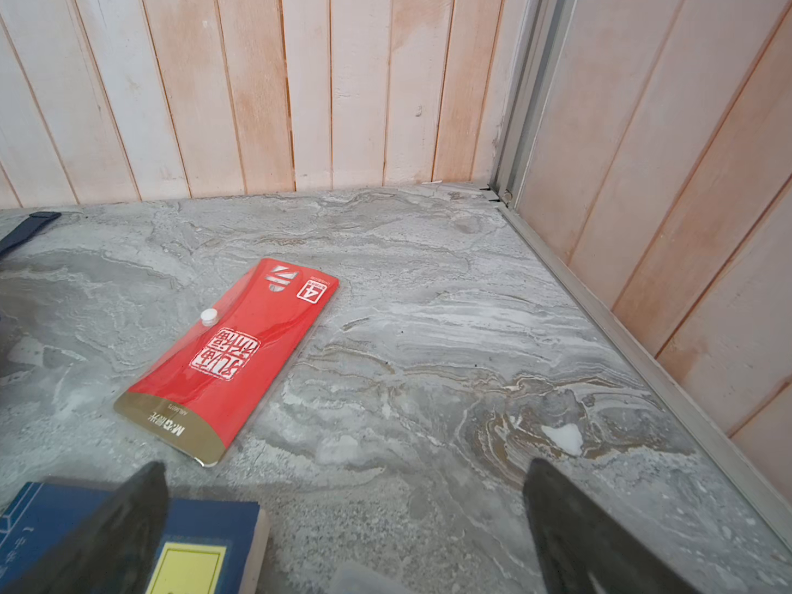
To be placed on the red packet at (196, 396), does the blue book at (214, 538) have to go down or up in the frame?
up
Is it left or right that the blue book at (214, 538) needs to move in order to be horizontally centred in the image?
right
